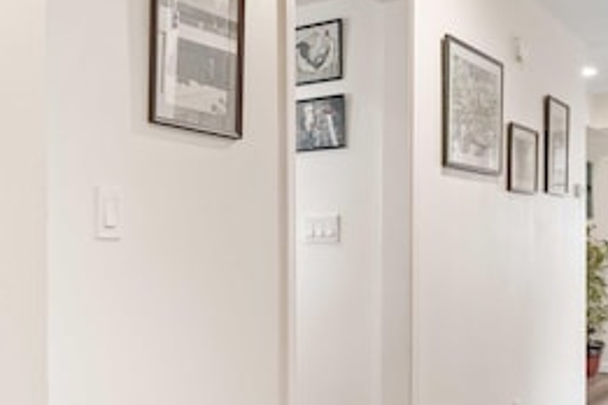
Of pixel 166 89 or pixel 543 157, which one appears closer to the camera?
pixel 166 89

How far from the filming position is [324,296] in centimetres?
314

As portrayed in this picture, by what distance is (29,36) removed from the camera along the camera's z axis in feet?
4.85

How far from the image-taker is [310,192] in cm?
321

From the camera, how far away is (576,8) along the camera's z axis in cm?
448

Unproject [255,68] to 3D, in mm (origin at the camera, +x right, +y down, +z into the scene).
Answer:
(-139, -351, 2039)

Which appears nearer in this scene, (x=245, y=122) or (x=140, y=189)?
(x=140, y=189)

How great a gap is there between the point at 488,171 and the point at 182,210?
2045mm

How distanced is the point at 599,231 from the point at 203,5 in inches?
245

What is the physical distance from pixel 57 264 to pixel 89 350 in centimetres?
20

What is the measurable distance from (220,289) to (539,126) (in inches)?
110

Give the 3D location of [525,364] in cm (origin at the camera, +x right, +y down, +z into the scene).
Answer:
(108, 82, 399)

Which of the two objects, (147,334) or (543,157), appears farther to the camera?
(543,157)

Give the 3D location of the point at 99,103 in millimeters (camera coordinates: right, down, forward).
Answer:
(-433, -208, 1562)

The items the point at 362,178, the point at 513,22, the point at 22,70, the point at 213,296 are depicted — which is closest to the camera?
the point at 22,70

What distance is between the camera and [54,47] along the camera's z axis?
146cm

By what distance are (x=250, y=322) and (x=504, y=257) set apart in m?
2.06

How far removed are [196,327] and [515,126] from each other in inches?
98.8

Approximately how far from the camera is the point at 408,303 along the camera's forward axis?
9.39 ft

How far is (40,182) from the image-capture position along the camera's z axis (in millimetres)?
1439

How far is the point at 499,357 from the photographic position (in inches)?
144

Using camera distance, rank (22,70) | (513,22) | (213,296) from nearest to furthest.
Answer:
(22,70)
(213,296)
(513,22)

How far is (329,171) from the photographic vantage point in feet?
10.4
